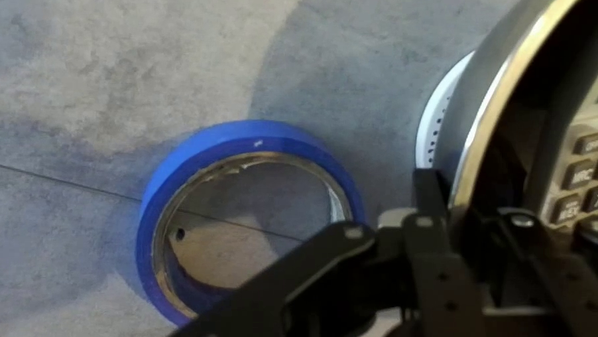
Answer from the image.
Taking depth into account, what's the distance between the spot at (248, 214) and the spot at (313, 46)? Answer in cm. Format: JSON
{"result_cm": 8.3}
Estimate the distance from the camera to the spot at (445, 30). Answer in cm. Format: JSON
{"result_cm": 22.0}
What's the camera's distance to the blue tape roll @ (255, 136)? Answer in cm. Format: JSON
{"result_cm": 19.7}
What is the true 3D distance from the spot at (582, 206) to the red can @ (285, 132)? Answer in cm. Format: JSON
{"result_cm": null}
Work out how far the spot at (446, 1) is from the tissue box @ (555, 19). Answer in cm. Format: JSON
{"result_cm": null}
